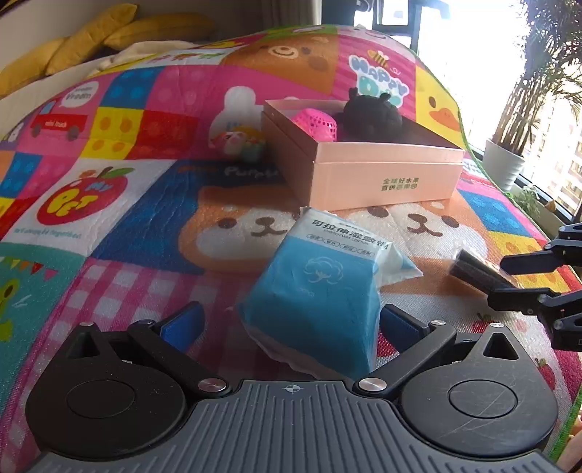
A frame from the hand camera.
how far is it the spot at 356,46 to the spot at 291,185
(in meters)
0.380 meters

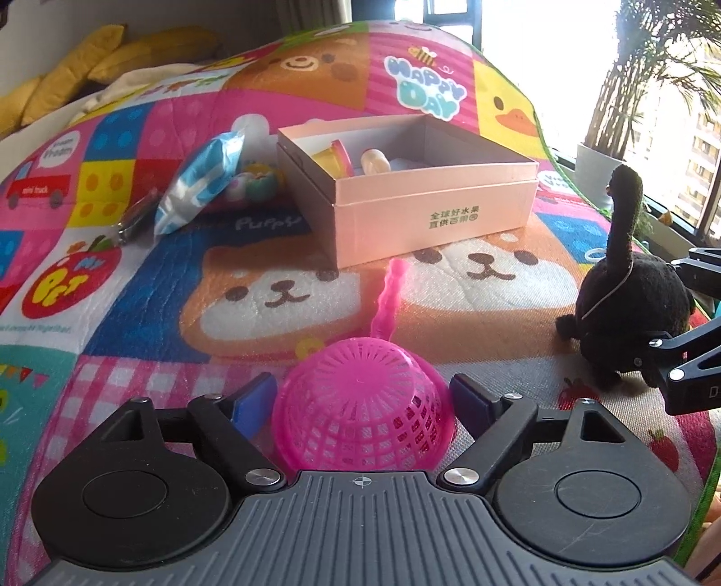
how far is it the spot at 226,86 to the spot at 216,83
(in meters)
0.027 meters

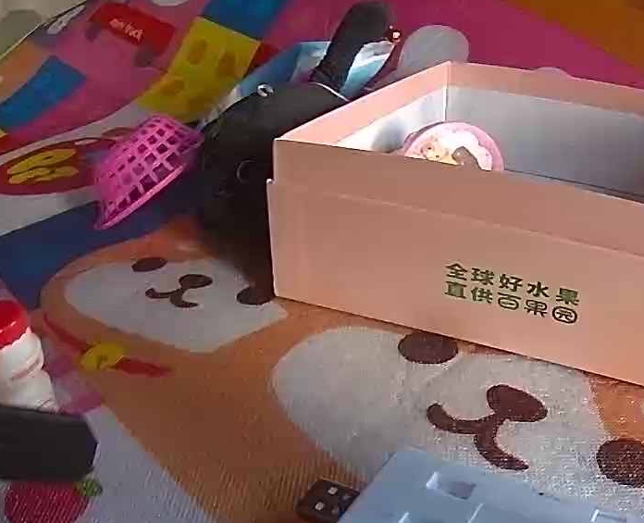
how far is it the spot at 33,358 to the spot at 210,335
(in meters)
0.077 meters

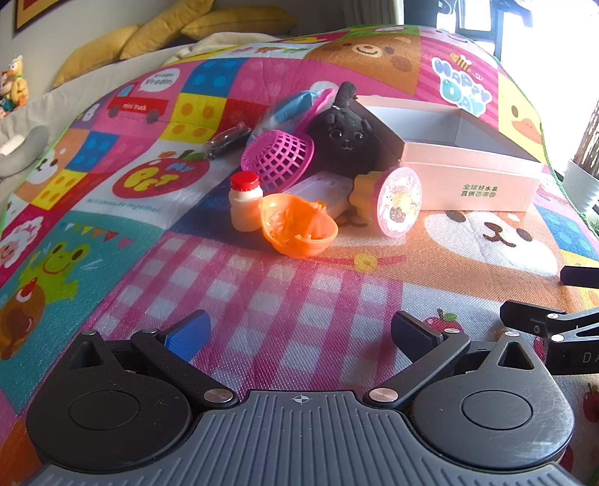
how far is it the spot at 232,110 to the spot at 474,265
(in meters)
0.394 meters

